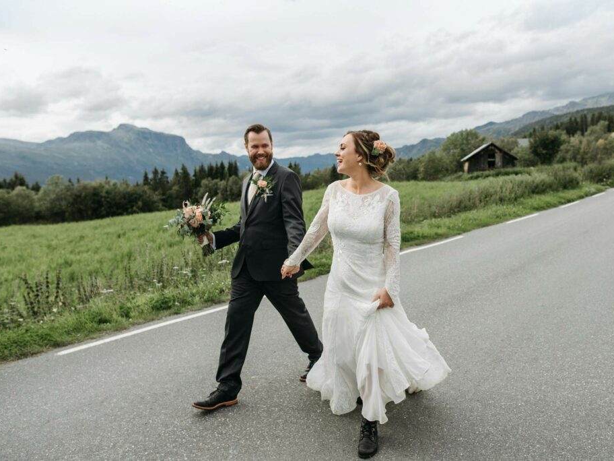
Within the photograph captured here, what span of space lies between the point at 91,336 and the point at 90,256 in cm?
1263

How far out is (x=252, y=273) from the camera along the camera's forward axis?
411 cm

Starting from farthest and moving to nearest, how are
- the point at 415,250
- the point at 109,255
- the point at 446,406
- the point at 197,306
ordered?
the point at 109,255
the point at 415,250
the point at 197,306
the point at 446,406

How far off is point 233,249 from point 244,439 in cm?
756

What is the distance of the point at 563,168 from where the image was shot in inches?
1041

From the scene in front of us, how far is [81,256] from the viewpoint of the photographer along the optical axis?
58.1 feet

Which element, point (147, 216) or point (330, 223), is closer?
point (330, 223)

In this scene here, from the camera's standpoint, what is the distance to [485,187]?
20684mm

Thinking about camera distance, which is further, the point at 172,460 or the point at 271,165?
the point at 271,165

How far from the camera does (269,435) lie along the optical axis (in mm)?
3515

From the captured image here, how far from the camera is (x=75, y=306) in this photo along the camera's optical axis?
24.5 feet

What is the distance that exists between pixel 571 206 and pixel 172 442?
1974 centimetres

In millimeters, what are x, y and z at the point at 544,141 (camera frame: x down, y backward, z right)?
(-13411, -69555, 35678)

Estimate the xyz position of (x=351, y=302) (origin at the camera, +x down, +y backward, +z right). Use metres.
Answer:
(0.54, -3.55, 0.34)

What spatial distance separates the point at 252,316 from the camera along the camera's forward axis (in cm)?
419

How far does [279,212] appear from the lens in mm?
4138

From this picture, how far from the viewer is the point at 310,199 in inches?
1199

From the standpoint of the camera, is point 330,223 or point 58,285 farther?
point 58,285

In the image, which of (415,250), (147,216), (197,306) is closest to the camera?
(197,306)

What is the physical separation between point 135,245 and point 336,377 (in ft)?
56.1

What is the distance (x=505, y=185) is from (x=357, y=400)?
63.8 ft

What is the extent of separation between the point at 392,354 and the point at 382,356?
0.30 feet

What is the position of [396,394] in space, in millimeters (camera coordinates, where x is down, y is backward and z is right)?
(1195, -3404, 651)
